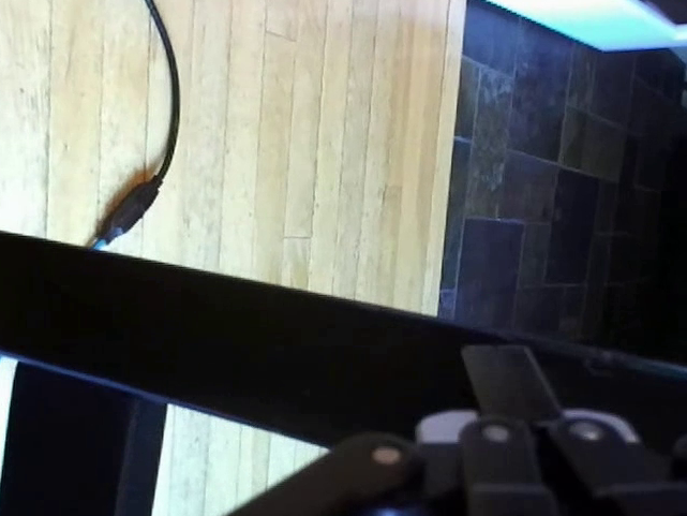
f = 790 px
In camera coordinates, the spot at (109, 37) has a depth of 89 centimetres.
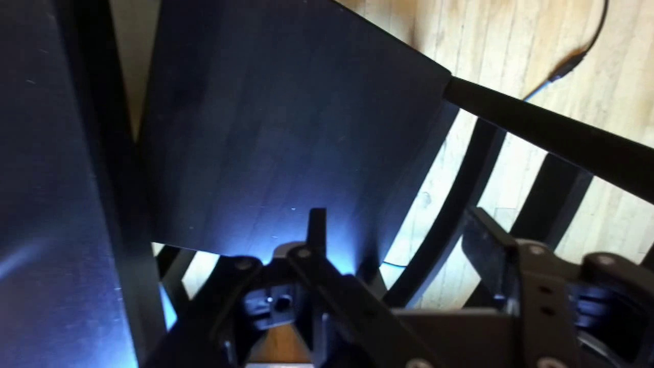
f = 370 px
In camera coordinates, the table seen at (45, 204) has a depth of 33 centimetres.
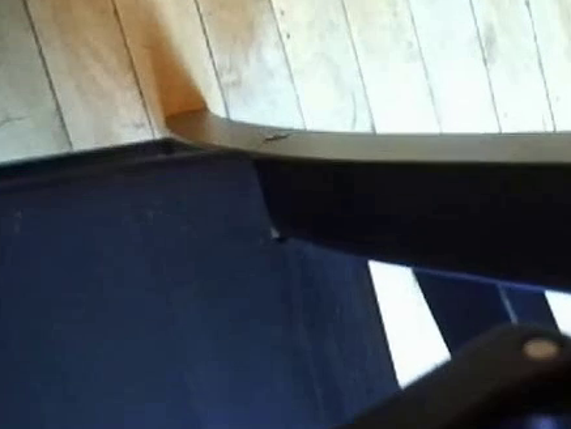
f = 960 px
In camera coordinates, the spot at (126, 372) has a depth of 42 centimetres.
